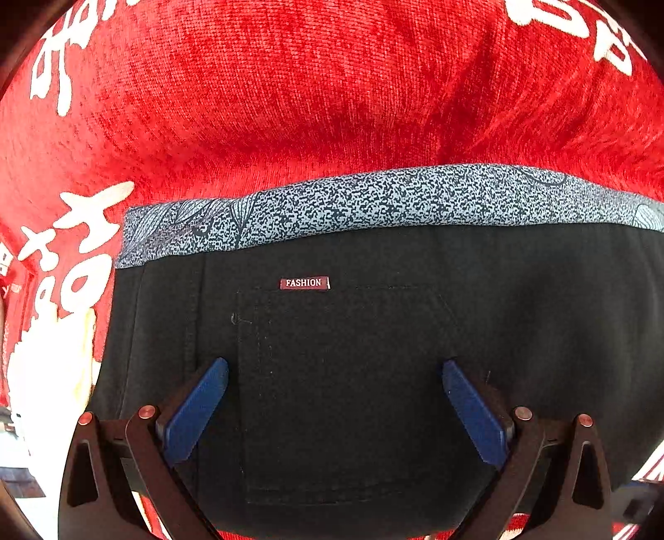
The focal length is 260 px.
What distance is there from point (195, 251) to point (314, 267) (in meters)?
0.075

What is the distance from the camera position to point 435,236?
0.446 ft

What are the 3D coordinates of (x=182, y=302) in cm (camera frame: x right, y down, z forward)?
(-8.9, 1.3, 13.4)

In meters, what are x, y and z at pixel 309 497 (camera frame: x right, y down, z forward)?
(-0.011, 0.106, 0.092)

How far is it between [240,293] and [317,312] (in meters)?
0.044

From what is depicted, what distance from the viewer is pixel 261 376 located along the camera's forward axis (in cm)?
11.8

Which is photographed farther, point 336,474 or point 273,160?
point 273,160

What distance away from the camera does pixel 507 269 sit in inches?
5.11

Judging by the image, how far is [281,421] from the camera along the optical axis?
11.0 cm

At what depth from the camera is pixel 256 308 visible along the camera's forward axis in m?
0.130

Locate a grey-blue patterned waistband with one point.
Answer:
(374, 204)

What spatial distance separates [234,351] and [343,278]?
0.070 m

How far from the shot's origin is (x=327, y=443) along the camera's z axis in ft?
0.348

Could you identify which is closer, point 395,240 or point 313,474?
point 313,474

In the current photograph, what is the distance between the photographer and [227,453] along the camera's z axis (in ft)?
0.329

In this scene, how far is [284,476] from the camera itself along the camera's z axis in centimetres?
9.9

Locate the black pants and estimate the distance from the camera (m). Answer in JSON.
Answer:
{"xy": [374, 353], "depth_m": 0.121}

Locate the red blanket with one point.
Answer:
(311, 96)

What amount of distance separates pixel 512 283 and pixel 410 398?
3.65 inches
